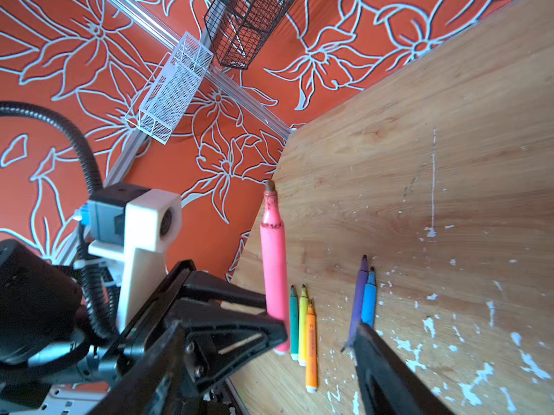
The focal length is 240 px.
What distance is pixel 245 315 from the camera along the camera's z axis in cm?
15.9

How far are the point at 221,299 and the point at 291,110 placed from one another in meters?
0.76

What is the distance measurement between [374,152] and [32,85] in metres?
0.83

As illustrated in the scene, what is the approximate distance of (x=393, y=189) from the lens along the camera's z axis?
0.39 meters

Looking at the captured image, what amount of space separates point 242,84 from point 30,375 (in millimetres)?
824

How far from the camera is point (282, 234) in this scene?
0.14 meters

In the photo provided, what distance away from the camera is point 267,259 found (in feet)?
0.48

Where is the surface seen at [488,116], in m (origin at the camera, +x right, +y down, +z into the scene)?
(0.281, -0.114, 0.319)

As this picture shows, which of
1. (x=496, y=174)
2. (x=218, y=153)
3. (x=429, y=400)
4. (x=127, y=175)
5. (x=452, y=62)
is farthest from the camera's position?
(x=218, y=153)

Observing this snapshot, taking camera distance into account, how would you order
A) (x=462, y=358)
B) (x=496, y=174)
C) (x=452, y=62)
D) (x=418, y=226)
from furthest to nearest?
(x=452, y=62)
(x=418, y=226)
(x=496, y=174)
(x=462, y=358)

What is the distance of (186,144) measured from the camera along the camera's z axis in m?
0.74

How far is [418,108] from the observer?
0.43m

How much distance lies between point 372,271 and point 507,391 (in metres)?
0.16

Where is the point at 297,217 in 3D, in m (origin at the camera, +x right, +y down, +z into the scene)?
(0.050, 0.022, 0.595)

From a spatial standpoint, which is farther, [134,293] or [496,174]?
[496,174]

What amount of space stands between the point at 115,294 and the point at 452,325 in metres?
0.32

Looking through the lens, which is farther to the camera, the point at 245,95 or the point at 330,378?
the point at 245,95

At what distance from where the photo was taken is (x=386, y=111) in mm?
494

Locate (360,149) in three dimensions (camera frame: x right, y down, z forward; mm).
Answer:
(178, -117, 506)

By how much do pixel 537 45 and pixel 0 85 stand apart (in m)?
1.02

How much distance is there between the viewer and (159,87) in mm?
573

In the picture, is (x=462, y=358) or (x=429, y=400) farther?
(x=462, y=358)

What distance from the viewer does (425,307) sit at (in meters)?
0.28
